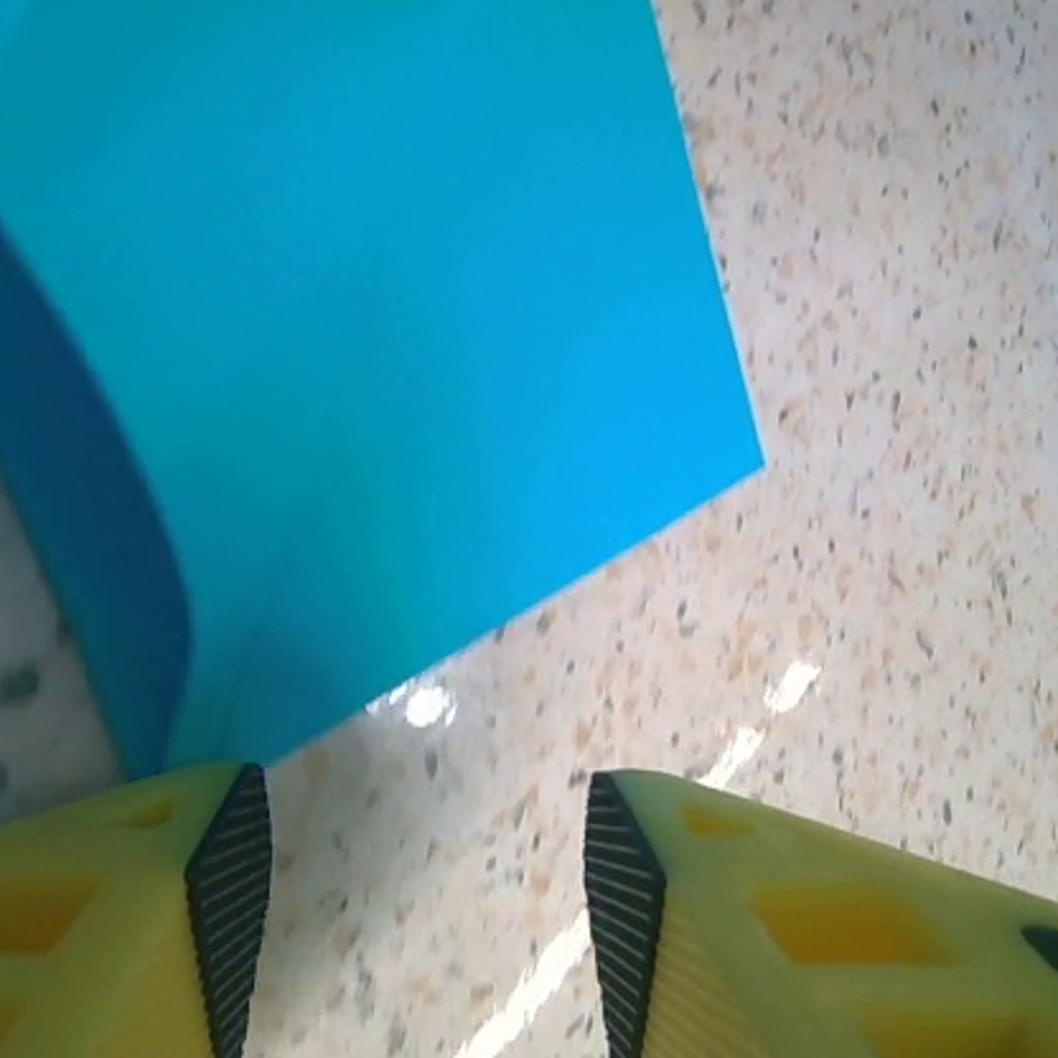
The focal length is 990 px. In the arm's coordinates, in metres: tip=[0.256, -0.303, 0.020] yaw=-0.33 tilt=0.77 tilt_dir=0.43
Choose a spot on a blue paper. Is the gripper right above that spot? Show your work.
Blue paper: pixel (278, 146)
Spot straight below the gripper: (359, 782)
Gap right in the picture ≈ -0.010 m
Gap up in the picture ≈ 0.064 m
Picture right, in the arm's axes = (cos(yaw), sin(yaw)) = (cos(-0.33), sin(-0.33)) = (0.946, -0.324)
Picture up, in the arm's axes = (-sin(yaw), cos(yaw)) = (0.324, 0.946)
Move = gap right · picture right + gap up · picture up = -0.010 · (0.946, -0.324) + 0.064 · (0.324, 0.946) = (0.011, 0.064) m
New position = tip + move = (0.256, -0.303) + (0.011, 0.064) = (0.267, -0.239) m
Distance to move = √(0.011² + 0.064²) = 0.065 m
Lined up (within 0.02 m)? 0.065 ≥ 0.02, so no
